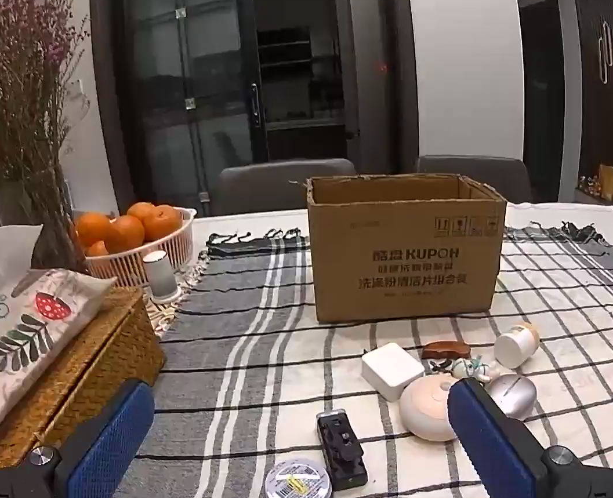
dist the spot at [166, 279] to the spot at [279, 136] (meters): 1.59
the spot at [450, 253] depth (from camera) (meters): 0.39
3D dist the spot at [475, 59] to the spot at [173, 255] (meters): 1.62
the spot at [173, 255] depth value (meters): 0.59
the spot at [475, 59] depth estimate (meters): 1.41
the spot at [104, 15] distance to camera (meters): 1.34
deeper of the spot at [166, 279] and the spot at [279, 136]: spot at [279, 136]
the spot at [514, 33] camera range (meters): 1.32
